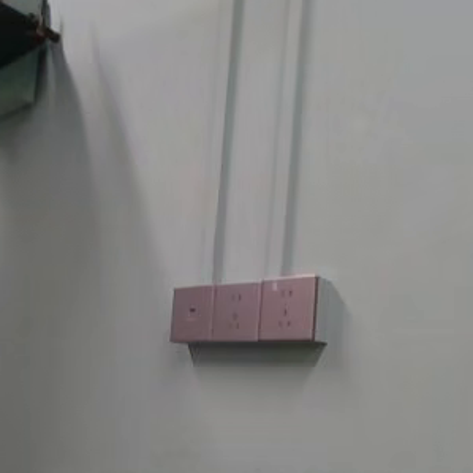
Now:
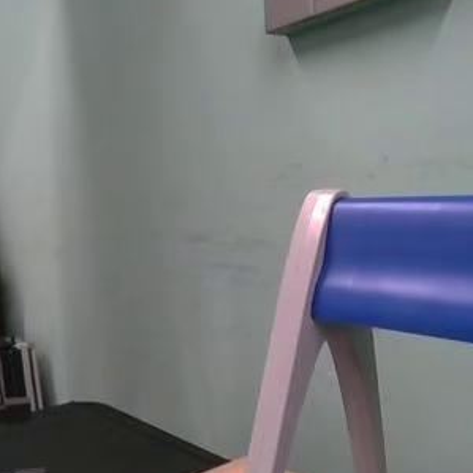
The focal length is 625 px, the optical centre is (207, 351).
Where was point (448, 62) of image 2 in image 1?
[313, 404]
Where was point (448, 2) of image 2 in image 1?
[316, 359]
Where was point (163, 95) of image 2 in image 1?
[72, 359]
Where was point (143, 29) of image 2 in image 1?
[63, 300]
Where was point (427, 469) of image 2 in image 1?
out of view
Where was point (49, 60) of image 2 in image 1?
out of view
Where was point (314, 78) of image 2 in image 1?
[205, 385]
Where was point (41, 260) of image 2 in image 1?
out of view
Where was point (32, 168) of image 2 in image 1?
out of view
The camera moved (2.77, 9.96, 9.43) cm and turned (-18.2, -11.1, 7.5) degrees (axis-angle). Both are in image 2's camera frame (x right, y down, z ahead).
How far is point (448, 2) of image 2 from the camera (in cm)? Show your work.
Match in image 1: (316, 359)
Lens distortion: too large to triangulate
Depth by eye ≈ 65.5 cm
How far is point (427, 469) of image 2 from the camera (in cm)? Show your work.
Match in image 1: out of view, so can't triangulate
Depth by eye ≈ 80.1 cm
